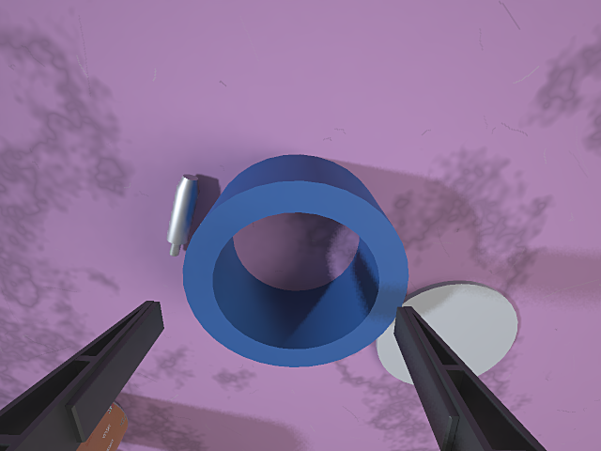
The coaster seen at x=459, y=323 is how far from the camera? Reply in plain English.

Maybe 0.205 m.

Distance of point x=503, y=20 from the lens? Reply in plain English.

Around 0.134 m.

Need to know the nearer one: point x=205, y=271 or point x=559, y=223. Reply in plain English.

I'd say point x=205, y=271.

the camera and point x=232, y=121 more than 0.3 m apart? Yes or no?

No

What's the straight distance from the plug seen at x=182, y=212 over to the coaster seen at x=459, y=323? Reply in plain English.

roughly 0.193 m

Find the depth of the plug seen at x=182, y=212. Reply in plain English.

That's 0.160 m.

